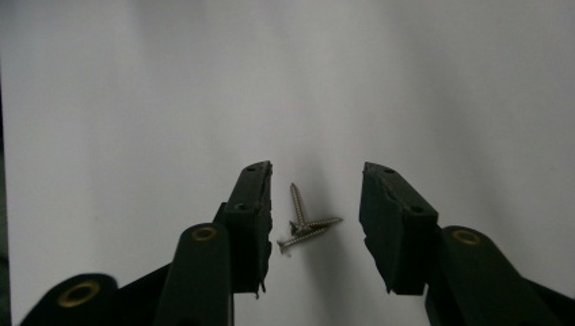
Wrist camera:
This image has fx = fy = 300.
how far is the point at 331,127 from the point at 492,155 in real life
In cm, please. 7.8 cm.
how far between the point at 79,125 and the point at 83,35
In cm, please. 6.0 cm.
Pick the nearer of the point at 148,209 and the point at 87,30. The point at 148,209.
